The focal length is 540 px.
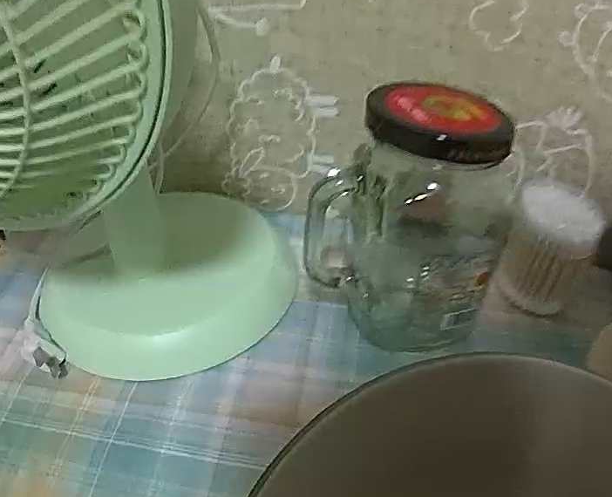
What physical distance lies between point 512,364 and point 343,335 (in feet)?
0.669

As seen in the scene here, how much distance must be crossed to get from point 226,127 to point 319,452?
1.032 feet

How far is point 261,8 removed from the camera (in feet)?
1.075

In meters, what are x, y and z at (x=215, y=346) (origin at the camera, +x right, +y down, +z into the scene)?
(-0.051, 0.055, 0.296)

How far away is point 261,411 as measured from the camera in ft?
0.889

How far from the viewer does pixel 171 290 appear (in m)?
0.314

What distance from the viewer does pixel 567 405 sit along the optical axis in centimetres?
11.4

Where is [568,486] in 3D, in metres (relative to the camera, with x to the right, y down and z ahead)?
(0.069, 0.056, 0.116)

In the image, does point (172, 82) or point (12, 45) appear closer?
point (12, 45)

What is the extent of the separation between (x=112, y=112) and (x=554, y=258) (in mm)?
262

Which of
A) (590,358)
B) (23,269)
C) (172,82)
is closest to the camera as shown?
(172,82)

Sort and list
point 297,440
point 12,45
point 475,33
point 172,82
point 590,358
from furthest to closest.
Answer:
1. point 475,33
2. point 590,358
3. point 172,82
4. point 12,45
5. point 297,440

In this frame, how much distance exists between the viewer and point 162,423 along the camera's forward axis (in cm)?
26.2

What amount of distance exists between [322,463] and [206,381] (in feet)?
0.629

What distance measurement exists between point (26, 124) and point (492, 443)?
6.36 inches

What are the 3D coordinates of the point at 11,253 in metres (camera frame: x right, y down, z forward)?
(-0.229, -0.009, 0.382)

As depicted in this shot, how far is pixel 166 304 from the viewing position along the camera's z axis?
0.306 m

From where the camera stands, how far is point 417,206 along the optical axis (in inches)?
9.79

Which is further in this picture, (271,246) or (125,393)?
(271,246)

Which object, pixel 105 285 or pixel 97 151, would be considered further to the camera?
pixel 105 285

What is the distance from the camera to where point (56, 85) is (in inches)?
5.66

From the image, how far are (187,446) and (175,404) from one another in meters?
0.029

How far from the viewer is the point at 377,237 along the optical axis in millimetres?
264
